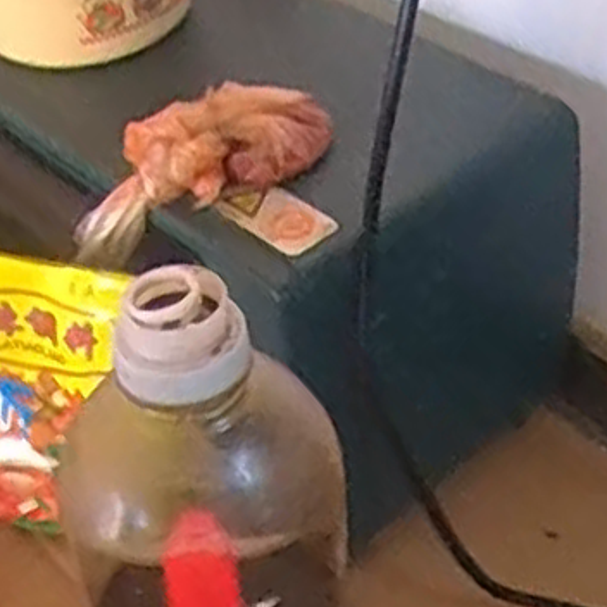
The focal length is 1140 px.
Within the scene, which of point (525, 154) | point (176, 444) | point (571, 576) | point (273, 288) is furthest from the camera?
point (571, 576)

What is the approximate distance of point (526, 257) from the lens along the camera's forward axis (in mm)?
587

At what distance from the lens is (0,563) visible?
0.64 meters

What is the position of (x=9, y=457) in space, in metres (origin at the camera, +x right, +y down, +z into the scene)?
(-0.160, 0.084, 0.616)

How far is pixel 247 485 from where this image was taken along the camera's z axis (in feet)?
0.99

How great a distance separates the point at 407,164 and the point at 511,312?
108 millimetres

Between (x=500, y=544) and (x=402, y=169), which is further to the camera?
(x=500, y=544)

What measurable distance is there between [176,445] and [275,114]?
0.26 metres

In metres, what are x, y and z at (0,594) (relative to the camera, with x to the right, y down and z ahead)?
(-0.171, 0.165, 0.643)

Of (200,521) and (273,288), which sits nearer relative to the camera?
(200,521)

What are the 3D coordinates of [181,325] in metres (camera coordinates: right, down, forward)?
(-0.030, 0.005, 0.285)

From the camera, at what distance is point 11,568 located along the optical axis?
64.0 centimetres

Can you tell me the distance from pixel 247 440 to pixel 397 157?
0.28 m

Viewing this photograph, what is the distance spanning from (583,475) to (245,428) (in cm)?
40.3

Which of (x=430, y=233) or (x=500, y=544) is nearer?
(x=430, y=233)

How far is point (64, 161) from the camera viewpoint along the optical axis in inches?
27.78

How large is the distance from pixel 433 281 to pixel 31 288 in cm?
19.4

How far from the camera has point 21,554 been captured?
637 millimetres

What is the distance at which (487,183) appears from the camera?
1.750ft

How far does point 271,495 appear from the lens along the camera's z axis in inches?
11.99

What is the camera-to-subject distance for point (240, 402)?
29.3 cm

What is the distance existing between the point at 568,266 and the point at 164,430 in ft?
1.22

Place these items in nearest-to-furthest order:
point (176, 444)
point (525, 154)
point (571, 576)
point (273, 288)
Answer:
point (176, 444) → point (273, 288) → point (525, 154) → point (571, 576)
